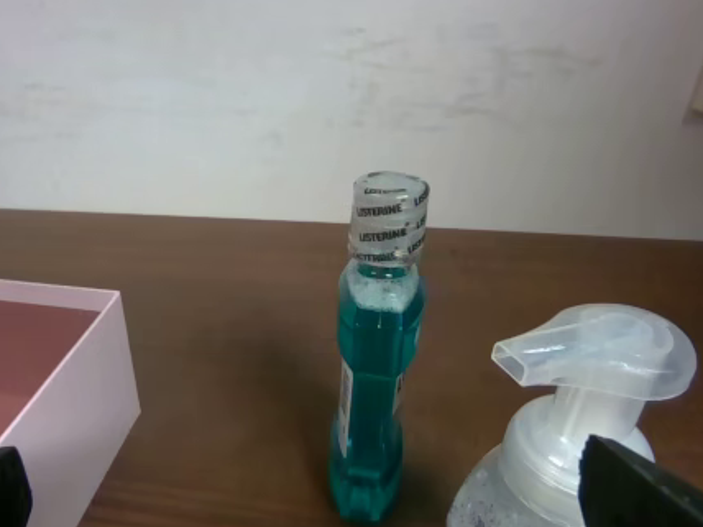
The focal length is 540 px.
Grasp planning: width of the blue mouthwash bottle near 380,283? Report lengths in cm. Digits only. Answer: 3.2
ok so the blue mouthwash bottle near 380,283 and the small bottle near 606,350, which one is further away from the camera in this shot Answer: blue mouthwash bottle
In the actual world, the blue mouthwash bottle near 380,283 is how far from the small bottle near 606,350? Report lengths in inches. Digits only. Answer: 3.6
